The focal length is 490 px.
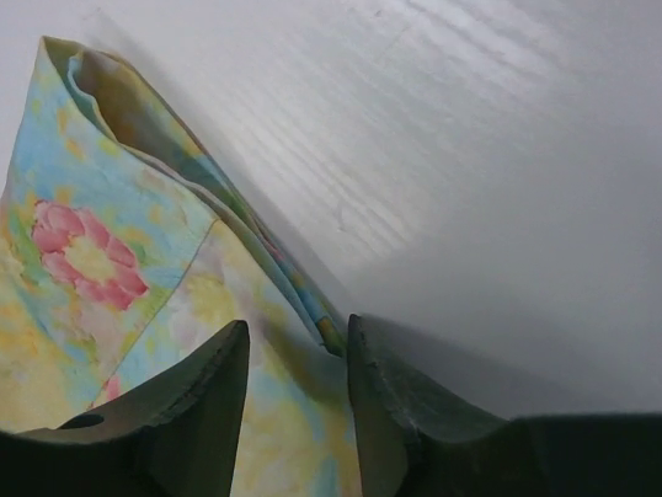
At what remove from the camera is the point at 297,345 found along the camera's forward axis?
0.15 meters

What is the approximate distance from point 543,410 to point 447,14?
0.10m

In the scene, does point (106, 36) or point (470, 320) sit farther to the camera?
point (106, 36)

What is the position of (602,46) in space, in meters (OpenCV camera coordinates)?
(0.057, -0.042, 0.104)

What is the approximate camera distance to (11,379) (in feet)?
0.76

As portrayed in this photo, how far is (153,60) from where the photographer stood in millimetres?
166

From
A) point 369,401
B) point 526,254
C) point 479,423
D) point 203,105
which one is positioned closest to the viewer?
point 479,423

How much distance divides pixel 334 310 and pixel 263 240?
0.101 ft

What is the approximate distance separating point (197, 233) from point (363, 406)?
0.08 metres

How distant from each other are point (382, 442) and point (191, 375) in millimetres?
41

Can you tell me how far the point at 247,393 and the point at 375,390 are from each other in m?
0.08

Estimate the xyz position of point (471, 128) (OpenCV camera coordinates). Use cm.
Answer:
(3.4, -2.9, 12.0)

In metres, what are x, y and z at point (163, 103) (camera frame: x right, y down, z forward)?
(-0.056, -0.048, 0.162)

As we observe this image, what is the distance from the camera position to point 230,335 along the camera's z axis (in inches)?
4.94

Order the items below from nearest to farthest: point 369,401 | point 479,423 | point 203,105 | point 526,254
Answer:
point 479,423 < point 369,401 < point 526,254 < point 203,105

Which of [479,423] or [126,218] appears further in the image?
[126,218]

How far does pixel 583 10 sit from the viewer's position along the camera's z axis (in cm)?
10.5

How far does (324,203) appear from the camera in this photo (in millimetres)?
145

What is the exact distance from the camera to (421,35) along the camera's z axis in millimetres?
122

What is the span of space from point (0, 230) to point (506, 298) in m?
0.20

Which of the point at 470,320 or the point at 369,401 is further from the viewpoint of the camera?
the point at 470,320

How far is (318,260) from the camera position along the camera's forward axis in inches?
5.91

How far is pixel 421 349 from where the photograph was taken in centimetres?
13.9
